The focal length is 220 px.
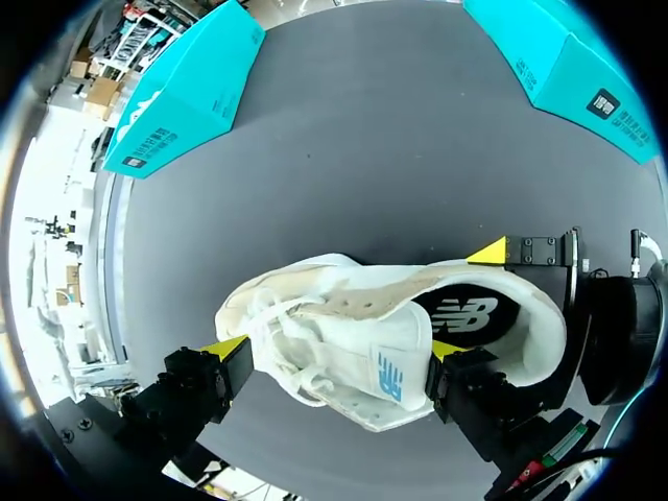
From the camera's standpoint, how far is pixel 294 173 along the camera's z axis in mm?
232

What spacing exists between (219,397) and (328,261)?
151mm

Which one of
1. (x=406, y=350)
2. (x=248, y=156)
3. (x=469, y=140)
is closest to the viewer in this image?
(x=406, y=350)

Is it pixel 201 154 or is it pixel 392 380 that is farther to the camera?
pixel 201 154

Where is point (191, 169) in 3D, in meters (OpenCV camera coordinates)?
(-0.243, -0.149, 0.303)

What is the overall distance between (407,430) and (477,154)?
0.304 metres

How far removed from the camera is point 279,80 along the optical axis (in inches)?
9.81

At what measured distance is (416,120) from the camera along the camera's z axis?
0.616ft

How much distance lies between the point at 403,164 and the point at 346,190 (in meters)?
0.063

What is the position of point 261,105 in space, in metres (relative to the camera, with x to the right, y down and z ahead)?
(-0.104, -0.219, 0.257)

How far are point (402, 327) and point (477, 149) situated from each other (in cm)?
19.4

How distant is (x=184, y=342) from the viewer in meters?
0.303

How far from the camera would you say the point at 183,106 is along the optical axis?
0.190m

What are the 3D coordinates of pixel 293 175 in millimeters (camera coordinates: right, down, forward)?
(-43, -89, 232)

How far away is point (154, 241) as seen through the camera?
342mm

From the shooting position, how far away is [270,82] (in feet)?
0.836

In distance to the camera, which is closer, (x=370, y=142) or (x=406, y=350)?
(x=406, y=350)

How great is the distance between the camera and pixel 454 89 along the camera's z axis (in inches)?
6.72

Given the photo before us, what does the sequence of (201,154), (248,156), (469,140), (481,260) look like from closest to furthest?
(481,260) → (469,140) → (248,156) → (201,154)

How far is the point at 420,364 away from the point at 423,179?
16.5 cm

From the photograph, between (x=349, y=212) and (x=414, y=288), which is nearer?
(x=414, y=288)

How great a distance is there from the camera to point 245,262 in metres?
0.251

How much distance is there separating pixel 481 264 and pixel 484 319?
4.2 centimetres
